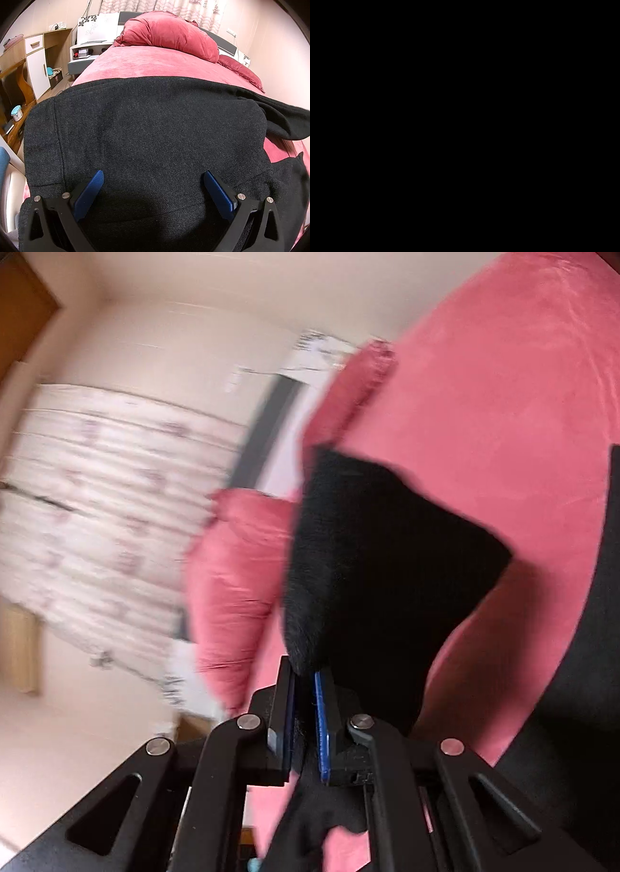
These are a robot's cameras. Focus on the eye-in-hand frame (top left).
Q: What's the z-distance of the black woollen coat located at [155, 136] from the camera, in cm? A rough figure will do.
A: 12 centimeters
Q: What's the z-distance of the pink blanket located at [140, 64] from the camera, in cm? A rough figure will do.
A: 30 centimeters
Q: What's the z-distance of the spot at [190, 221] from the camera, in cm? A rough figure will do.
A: 8 centimeters
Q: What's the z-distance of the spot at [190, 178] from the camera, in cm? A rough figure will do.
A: 10 centimeters
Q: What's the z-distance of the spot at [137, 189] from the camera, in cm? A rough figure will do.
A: 9 centimeters
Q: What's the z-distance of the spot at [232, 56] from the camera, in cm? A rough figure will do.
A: 141 centimeters
